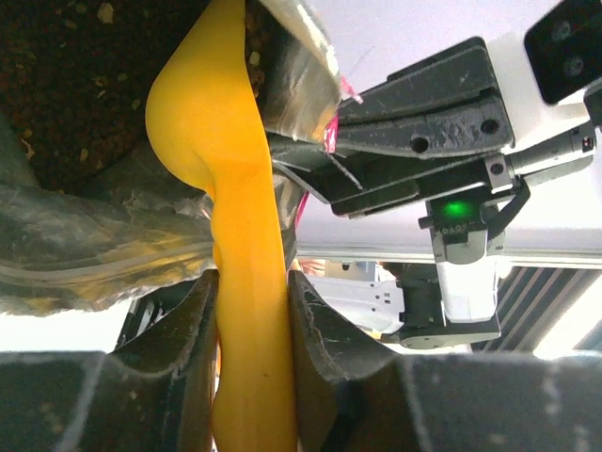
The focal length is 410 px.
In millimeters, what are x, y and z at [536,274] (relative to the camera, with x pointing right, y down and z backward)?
(1725, 357, -3123)

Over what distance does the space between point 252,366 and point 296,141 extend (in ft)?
0.347

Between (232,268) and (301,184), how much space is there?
0.352 feet

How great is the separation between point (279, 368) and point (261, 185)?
62mm

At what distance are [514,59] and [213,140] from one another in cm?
16.0

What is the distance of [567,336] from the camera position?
9.011ft

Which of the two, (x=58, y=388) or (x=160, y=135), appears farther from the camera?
(x=160, y=135)

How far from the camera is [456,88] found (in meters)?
0.201

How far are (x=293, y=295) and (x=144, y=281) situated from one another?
6.5 centimetres

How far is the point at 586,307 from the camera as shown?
102.30 inches

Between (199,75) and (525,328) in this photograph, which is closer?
(199,75)

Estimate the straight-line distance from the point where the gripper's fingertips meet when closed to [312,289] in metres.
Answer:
0.036

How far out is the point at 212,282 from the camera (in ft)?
0.395

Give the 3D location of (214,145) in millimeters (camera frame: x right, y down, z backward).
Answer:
(-31, -29, -144)

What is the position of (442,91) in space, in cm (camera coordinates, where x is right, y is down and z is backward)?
(6.8, -6.5, -20.2)

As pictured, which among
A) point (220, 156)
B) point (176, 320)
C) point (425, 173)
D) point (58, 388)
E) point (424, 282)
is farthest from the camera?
point (424, 282)

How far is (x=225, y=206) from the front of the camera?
0.135 metres

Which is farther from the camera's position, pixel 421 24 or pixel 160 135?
pixel 421 24

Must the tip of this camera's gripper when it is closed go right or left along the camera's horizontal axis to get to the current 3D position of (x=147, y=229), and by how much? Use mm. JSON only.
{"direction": "left", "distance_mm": 43}

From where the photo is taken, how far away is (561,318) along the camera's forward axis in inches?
111.26

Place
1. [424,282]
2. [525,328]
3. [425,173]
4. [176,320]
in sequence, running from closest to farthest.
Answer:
1. [176,320]
2. [425,173]
3. [424,282]
4. [525,328]

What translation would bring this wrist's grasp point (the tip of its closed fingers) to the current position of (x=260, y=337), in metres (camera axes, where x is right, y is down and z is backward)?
(0.004, 0.013, 0.038)

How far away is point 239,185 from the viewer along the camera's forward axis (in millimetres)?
138

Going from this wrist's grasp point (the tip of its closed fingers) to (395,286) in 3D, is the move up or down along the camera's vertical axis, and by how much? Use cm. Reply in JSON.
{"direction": "down", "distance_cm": 6.4}

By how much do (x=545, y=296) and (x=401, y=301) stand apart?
295.1 centimetres

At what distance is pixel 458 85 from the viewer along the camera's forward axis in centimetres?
20.2

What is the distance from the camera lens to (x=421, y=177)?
235mm
